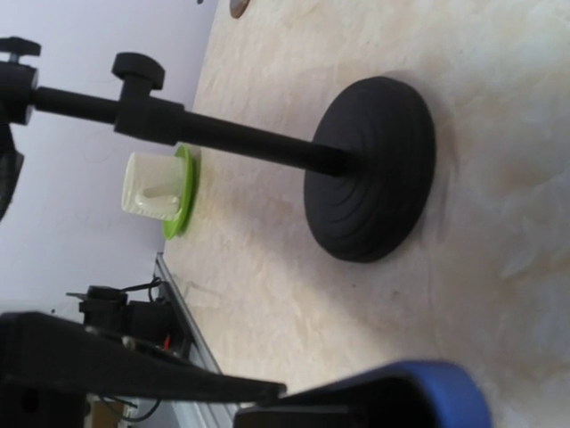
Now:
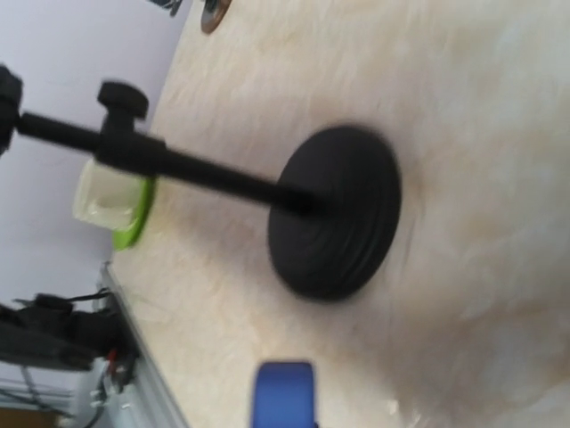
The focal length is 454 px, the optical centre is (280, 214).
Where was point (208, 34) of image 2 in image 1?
[238, 18]
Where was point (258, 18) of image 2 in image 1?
out of view
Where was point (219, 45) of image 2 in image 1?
[248, 26]
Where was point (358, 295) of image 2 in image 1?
[396, 260]
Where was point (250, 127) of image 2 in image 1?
[283, 102]
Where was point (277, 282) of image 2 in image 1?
[317, 254]
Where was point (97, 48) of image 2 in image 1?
[131, 44]
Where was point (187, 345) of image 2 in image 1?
[236, 327]
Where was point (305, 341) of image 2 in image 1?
[347, 312]
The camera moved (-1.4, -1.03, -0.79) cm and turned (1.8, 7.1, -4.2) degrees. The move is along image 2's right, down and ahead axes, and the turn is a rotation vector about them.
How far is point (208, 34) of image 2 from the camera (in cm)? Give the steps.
Same point in image 1: (238, 18)
Lens distortion: too large to triangulate
Estimated depth ~ 60.4 cm
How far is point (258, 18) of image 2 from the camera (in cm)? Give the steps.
Same point in image 1: out of view, so can't triangulate
Estimated depth ~ 47.0 cm
